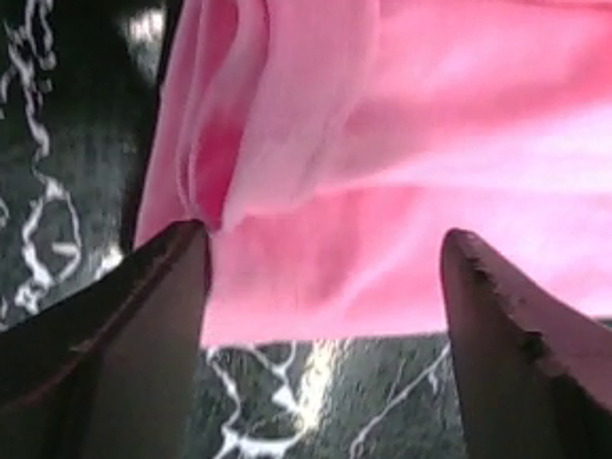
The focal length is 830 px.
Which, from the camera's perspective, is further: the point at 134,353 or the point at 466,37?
the point at 466,37

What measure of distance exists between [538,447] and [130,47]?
4.00 inches

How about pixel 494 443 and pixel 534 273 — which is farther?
pixel 534 273

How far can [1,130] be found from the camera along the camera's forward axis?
0.15 m

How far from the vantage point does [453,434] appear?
274mm

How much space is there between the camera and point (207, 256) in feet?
0.49

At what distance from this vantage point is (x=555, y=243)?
0.688 ft

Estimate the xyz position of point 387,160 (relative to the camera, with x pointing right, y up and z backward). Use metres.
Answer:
(0.015, 0.013, -0.154)

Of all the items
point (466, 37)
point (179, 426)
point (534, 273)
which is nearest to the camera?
point (179, 426)

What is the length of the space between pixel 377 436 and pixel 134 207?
0.12 m

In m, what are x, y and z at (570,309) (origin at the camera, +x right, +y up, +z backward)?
(0.033, -0.010, -0.103)

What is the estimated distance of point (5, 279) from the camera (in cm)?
17.4

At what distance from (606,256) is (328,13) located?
0.405ft

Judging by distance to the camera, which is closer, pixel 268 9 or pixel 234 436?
pixel 268 9

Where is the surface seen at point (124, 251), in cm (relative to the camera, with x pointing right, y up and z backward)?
(-3.8, -0.4, -17.9)

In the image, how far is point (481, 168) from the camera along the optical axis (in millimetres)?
168

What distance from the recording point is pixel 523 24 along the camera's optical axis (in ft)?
0.50

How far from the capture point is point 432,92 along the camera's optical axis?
0.15m

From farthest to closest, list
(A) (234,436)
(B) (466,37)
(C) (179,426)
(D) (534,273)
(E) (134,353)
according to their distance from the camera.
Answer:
1. (A) (234,436)
2. (D) (534,273)
3. (B) (466,37)
4. (C) (179,426)
5. (E) (134,353)

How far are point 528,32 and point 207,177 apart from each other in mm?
66

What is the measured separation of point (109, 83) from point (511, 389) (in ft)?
0.31

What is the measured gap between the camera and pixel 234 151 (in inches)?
5.51
